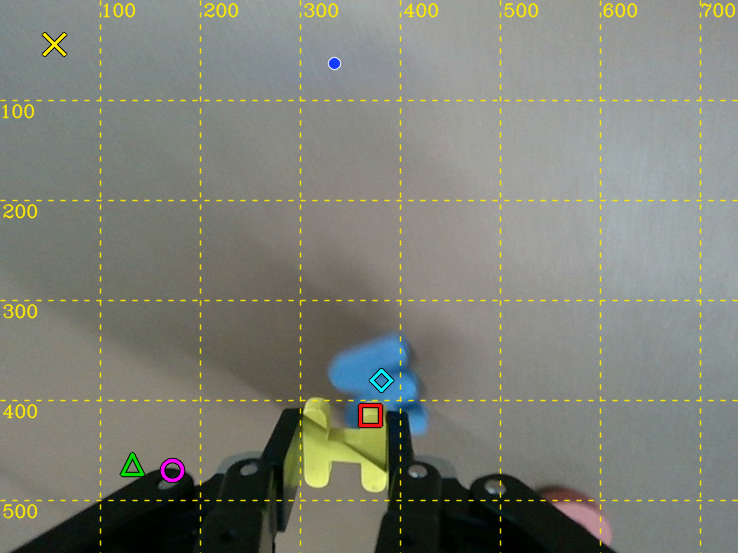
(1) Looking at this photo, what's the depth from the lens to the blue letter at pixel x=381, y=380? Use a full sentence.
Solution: From the lens, the blue letter at pixel x=381, y=380 is about 16.9 cm away.
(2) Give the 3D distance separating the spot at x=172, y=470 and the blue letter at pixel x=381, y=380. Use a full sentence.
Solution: A string stretched from the spot at x=172, y=470 to the blue letter at pixel x=381, y=380 would measure 7.9 cm.
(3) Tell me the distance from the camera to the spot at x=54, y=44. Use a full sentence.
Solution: The range from the camera to the spot at x=54, y=44 is 15.8 cm.
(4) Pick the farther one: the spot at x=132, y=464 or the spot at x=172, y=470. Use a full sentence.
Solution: As for the spot at x=132, y=464 and the spot at x=172, y=470, the farther away is the spot at x=132, y=464.
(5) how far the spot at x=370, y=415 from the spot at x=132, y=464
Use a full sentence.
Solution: The vector from the spot at x=370, y=415 to the spot at x=132, y=464 has a length of 13.5 cm.
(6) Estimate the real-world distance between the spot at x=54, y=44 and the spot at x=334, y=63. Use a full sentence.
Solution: The spot at x=334, y=63 lies at a distance from the spot at x=54, y=44 of about 10.2 cm.
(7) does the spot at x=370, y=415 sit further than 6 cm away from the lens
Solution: yes
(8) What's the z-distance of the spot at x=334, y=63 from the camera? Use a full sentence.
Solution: The z-distance from the camera to the spot at x=334, y=63 is 14.6 cm.
